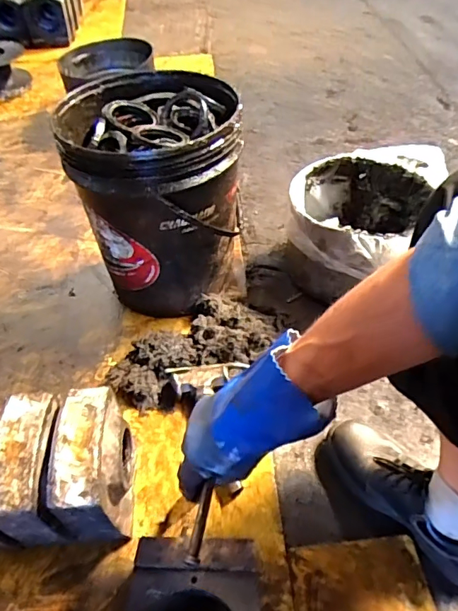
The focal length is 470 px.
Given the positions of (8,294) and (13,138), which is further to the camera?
(13,138)

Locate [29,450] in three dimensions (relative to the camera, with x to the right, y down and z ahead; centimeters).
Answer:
(-24.7, 18.0, 58.2)

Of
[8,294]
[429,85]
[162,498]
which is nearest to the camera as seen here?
[162,498]

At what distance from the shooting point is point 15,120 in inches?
64.37

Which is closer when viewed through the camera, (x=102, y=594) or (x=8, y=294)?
(x=102, y=594)

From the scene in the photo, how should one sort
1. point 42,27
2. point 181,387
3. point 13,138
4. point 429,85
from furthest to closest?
1. point 42,27
2. point 429,85
3. point 13,138
4. point 181,387

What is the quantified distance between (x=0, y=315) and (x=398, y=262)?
0.873m

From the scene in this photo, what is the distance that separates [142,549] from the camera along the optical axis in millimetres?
597

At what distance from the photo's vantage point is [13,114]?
5.457 ft

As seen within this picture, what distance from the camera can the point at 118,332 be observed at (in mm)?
954

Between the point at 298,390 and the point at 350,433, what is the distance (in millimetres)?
334

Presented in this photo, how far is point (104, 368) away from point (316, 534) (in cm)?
47.1

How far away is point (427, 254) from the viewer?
13.78 inches

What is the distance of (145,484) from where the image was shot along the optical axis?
2.423 feet

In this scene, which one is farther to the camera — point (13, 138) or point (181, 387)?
point (13, 138)

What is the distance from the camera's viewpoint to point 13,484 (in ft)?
1.841

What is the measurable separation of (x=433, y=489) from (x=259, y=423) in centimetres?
30.7

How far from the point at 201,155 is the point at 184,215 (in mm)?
96

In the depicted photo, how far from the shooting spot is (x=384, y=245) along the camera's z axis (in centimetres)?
82.0

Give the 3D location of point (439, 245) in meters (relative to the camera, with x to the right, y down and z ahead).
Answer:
(0.155, -0.044, 0.345)

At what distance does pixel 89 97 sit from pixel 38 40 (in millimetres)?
1729

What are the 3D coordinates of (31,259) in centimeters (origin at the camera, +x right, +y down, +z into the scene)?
(-46.5, -10.7, 110.6)

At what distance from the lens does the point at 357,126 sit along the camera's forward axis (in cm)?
161.0
